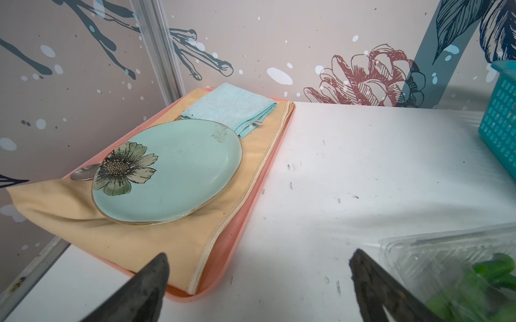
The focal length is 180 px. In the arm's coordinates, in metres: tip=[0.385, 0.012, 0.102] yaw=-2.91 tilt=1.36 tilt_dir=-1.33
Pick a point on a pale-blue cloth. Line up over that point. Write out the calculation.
Pale-blue cloth: pixel (232, 106)
Spot straight below the gripper: (258, 310)
Offset right in the picture ≈ -0.054 m
Offset up in the picture ≈ 0.313 m
Picture right, in the arm's axes = (cos(yaw), sin(yaw)) = (cos(-2.91), sin(-2.91)) = (-0.973, -0.230)
Picture up, in the arm's axes = (-sin(yaw), cos(yaw)) = (0.230, -0.973)
Move = offset right × picture right + offset up × picture up = -0.054 × (-0.973, -0.230) + 0.313 × (0.230, -0.973) = (0.125, -0.292) m
Target = tip + move = (0.385, 0.012) + (0.125, -0.292) = (0.510, -0.280) m
Length of the move = √(0.125² + (-0.292)²) = 0.318 m
Lined up already (within 0.02 m)? 0.318 ≥ 0.02, so no
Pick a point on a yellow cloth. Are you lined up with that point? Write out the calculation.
Yellow cloth: pixel (56, 204)
Spot straight below the gripper: (258, 310)
Offset right in the picture ≈ -0.235 m
Offset up in the picture ≈ 0.088 m
Picture right, in the arm's axes = (cos(yaw), sin(yaw)) = (cos(-2.91), sin(-2.91)) = (-0.973, -0.230)
Picture up, in the arm's axes = (-sin(yaw), cos(yaw)) = (0.230, -0.973)
Move = offset right × picture right + offset up × picture up = -0.235 × (-0.973, -0.230) + 0.088 × (0.230, -0.973) = (0.249, -0.032) m
Target = tip + move = (0.385, 0.012) + (0.249, -0.032) = (0.634, -0.020) m
Length of the move = √(0.249² + (-0.032)²) = 0.251 m
Lined up (within 0.02 m)? 0.251 ≥ 0.02, so no
